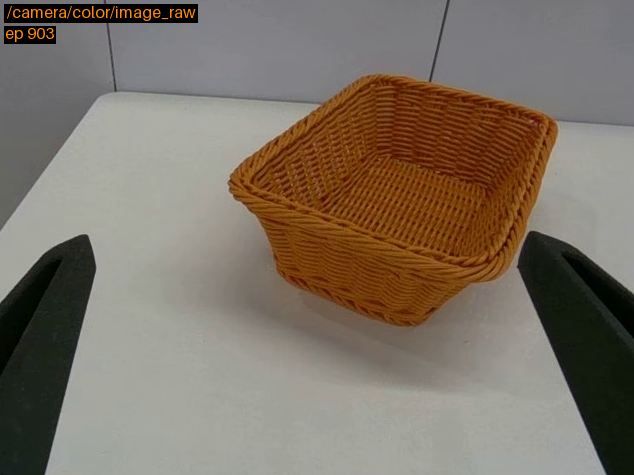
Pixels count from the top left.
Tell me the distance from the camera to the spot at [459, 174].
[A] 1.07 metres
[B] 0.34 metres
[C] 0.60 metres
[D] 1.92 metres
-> [C]
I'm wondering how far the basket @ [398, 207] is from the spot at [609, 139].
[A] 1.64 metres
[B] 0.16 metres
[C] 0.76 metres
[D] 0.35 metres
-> [D]
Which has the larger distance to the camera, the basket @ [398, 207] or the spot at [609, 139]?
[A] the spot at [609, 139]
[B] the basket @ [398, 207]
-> [A]
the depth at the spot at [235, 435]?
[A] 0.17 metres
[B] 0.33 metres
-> [B]
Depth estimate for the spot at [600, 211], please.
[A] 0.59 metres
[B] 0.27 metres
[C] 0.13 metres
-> [A]
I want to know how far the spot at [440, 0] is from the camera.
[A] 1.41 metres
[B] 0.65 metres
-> [B]
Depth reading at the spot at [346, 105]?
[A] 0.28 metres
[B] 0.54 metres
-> [B]
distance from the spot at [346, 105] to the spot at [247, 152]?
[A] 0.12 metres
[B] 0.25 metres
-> [A]
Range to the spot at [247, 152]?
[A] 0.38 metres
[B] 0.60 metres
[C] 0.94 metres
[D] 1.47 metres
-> [B]
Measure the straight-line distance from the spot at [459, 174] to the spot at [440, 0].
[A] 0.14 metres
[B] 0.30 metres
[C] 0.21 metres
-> [C]
